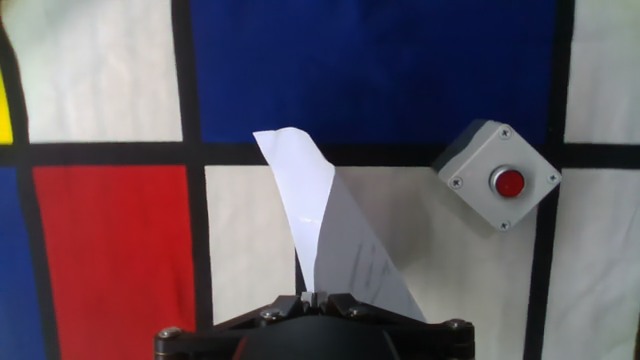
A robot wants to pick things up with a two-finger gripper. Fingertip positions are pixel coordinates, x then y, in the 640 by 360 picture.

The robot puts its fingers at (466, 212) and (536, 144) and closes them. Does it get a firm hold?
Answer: Yes

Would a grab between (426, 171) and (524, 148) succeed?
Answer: No

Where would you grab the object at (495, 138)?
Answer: [[459, 207], [534, 141]]

